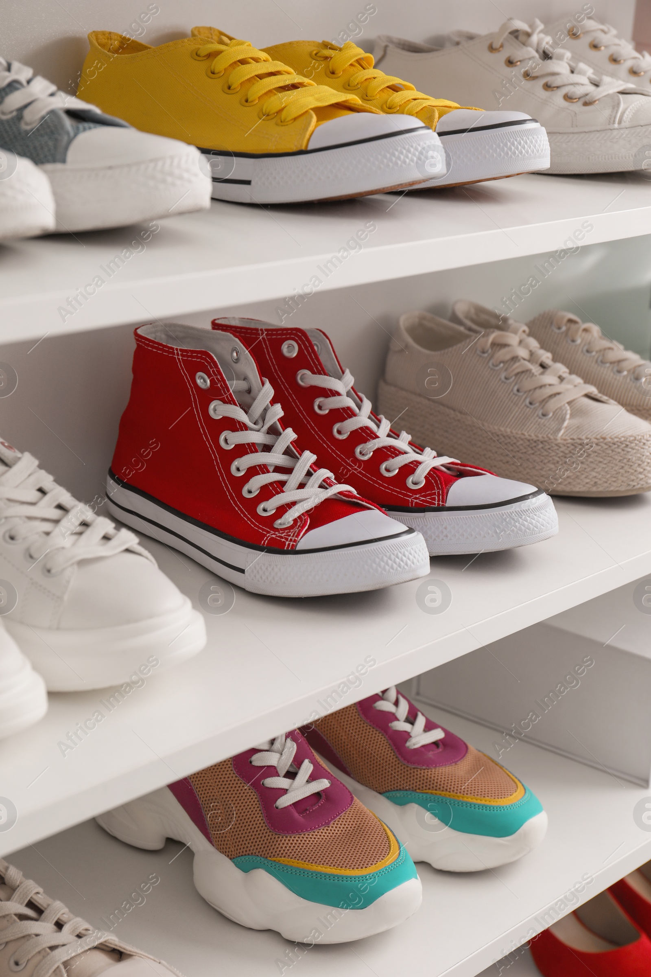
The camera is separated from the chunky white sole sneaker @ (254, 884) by 88cm.
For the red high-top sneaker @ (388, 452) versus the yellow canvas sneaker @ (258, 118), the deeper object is the red high-top sneaker.
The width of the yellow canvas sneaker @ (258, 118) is 9cm.
